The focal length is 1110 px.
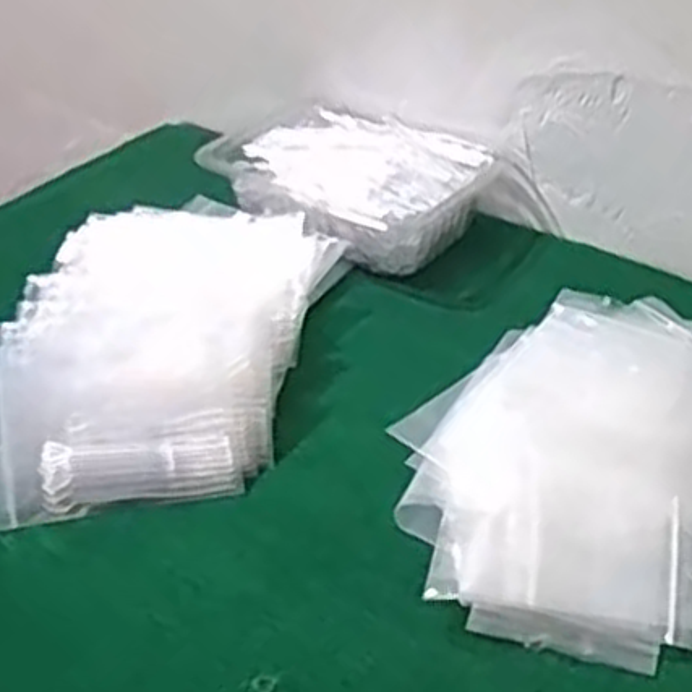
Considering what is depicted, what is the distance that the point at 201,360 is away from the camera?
0.576 m

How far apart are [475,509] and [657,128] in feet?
0.939

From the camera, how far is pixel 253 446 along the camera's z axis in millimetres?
557

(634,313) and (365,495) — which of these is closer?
(365,495)

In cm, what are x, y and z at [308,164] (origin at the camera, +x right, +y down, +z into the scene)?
(-2.3, -11.7, 72.5)

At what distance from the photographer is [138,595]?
0.499 metres

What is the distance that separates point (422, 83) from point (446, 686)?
44.8 centimetres

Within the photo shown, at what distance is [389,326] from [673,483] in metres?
0.210

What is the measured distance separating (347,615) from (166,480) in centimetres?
12.0

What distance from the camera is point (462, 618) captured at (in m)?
0.468

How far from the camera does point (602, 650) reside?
1.477 feet

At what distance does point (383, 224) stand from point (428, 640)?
28.0 cm

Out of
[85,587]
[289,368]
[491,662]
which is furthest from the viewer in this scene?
[289,368]

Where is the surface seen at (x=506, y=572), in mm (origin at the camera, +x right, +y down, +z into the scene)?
(70, 98, 473)

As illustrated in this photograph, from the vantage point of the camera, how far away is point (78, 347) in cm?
56.9

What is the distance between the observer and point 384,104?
2.553 ft

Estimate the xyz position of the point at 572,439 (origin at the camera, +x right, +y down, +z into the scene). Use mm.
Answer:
(108, 45, 521)

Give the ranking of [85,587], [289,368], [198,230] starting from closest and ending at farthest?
1. [85,587]
2. [289,368]
3. [198,230]

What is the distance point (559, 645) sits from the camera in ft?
1.496

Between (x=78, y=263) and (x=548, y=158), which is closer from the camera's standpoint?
(x=78, y=263)

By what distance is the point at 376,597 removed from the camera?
486mm

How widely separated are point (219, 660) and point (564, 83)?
0.403 metres

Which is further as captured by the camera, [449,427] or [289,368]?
[289,368]
